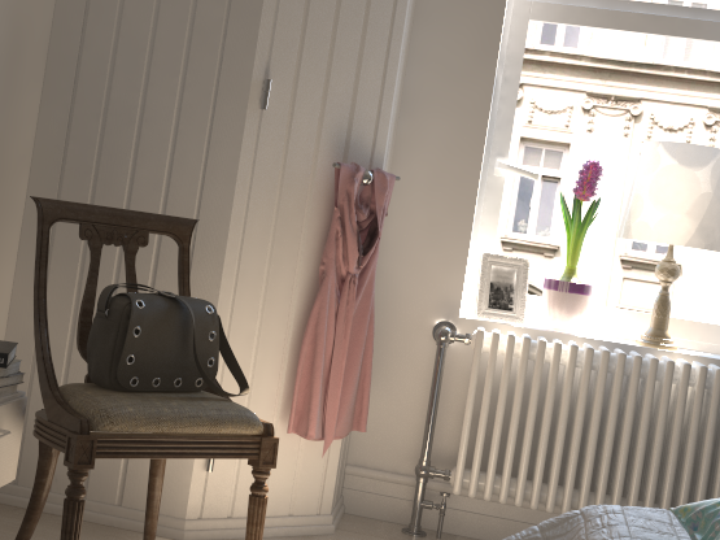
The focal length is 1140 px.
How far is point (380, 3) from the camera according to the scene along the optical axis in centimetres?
341

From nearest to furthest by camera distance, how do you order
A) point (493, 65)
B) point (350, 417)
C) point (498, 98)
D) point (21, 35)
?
point (21, 35)
point (350, 417)
point (493, 65)
point (498, 98)

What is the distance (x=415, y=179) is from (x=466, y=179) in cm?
16

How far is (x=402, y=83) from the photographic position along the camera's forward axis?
12.2 feet

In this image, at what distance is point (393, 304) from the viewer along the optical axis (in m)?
3.78

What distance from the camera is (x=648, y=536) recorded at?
1.93m

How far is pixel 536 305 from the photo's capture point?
13.0 ft

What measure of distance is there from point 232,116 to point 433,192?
0.86 metres

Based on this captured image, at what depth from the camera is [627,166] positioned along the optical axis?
155 inches

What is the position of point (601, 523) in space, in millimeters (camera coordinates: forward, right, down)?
(2034, 414, 436)

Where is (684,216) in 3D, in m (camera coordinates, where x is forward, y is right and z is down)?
(3.61, 1.00, -0.17)

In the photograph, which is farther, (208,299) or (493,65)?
(493,65)

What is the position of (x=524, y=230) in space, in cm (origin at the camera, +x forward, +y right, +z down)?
(398, 56, -14)

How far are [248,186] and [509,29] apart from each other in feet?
4.17

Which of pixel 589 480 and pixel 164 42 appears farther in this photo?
pixel 589 480

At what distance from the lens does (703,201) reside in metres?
3.62

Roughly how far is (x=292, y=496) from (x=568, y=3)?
1913 mm

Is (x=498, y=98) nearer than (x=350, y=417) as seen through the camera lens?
No

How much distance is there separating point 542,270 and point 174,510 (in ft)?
5.04

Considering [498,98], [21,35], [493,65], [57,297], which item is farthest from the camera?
[498,98]

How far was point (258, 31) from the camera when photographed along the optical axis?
10.3 feet

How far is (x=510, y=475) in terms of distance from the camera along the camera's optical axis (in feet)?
11.8

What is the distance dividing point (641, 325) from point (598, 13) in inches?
42.0
